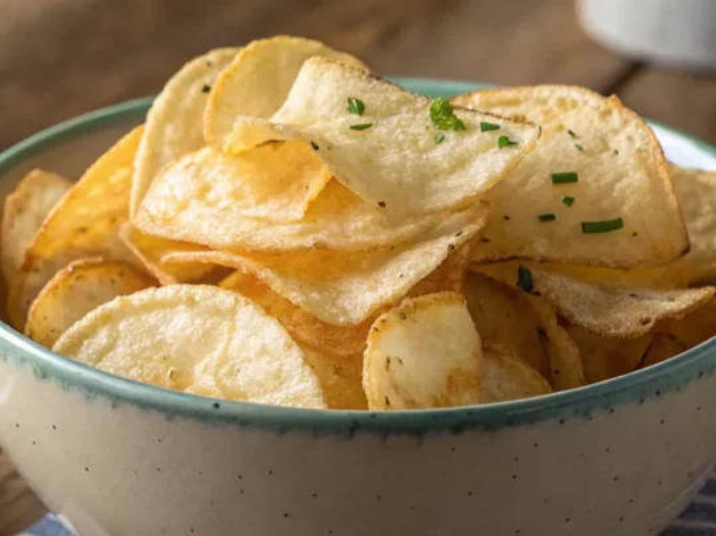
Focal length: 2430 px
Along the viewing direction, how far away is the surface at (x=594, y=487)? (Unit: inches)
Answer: 20.8 in
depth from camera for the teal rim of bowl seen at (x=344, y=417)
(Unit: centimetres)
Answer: 50.7 cm
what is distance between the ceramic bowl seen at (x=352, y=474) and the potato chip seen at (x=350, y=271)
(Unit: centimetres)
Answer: 6.2 cm
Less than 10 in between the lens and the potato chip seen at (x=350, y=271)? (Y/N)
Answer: N
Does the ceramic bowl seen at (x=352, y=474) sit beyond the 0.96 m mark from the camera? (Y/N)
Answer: N
